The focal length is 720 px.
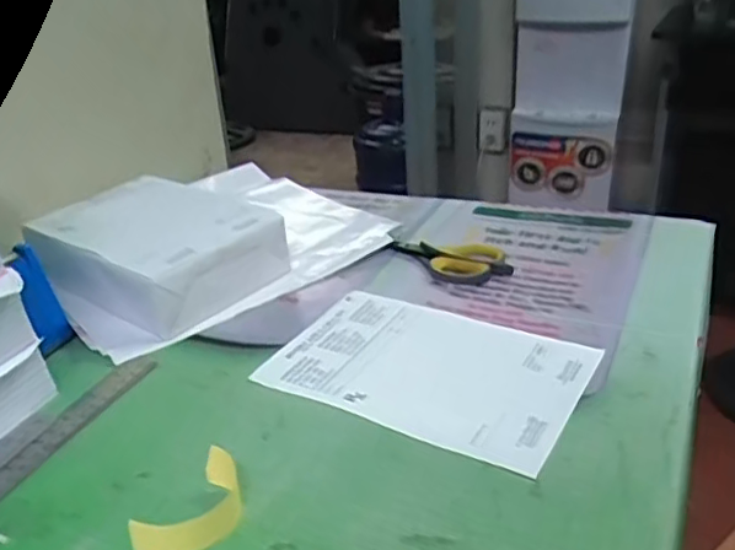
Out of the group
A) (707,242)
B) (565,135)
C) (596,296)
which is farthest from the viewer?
(565,135)

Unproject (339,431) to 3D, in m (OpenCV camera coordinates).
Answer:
(-0.017, 0.098, 0.447)

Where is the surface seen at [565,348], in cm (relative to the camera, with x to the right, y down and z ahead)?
(14.0, 5.1, 50.3)

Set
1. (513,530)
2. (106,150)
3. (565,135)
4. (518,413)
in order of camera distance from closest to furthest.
1. (513,530)
2. (518,413)
3. (106,150)
4. (565,135)

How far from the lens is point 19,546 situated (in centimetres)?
38.9

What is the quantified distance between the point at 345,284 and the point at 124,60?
1.521 feet

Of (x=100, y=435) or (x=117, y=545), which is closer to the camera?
(x=117, y=545)

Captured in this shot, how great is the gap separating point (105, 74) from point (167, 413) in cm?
55.0

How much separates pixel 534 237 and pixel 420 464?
0.30 metres

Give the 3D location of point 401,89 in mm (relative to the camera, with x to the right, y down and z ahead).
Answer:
(84, -463, 1780)

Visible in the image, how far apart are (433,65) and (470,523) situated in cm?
148.0

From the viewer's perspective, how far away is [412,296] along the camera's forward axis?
1.924ft

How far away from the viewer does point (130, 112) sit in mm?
899

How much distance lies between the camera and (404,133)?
1.81 m

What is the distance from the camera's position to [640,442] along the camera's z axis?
0.42m

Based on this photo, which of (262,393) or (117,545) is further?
(262,393)

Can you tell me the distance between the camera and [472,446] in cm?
42.7

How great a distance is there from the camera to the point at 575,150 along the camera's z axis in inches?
67.23

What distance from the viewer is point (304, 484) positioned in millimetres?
412

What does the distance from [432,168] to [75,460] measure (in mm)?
1506

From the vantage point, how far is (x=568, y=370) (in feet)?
1.58

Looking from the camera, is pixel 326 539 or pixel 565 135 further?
pixel 565 135

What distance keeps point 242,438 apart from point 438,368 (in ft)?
0.46
